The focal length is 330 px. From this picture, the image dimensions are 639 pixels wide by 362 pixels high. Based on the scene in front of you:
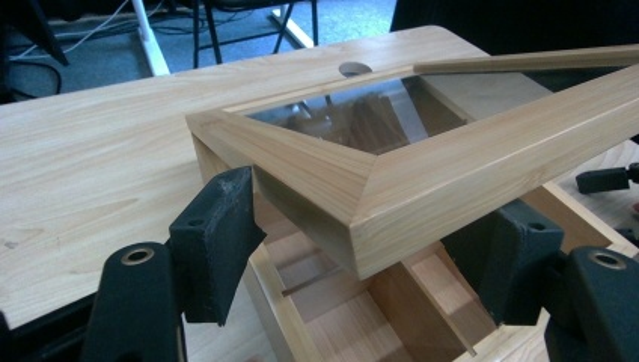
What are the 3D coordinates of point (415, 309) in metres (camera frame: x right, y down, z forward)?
(0.057, 0.076, 0.194)

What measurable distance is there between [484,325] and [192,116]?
264 millimetres

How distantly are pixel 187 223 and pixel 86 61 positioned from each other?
1811 mm

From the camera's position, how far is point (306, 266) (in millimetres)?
255

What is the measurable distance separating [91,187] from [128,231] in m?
0.07

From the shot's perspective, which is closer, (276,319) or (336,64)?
(276,319)

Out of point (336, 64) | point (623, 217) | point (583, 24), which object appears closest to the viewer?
point (623, 217)

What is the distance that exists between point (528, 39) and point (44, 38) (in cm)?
174.9

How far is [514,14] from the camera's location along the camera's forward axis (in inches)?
46.53

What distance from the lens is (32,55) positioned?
1.44 meters

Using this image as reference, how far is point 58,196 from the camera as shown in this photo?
0.29m

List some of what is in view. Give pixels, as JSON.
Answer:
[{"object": "lid", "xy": [422, 160]}]

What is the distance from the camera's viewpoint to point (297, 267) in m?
0.25

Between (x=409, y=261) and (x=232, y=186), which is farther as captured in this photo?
(x=409, y=261)

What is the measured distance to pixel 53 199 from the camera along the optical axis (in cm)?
28.3

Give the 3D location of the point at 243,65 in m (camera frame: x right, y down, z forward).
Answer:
(-0.106, -0.161, 0.455)

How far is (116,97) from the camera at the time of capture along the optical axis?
38.4 centimetres

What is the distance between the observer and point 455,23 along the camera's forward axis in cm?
140.6
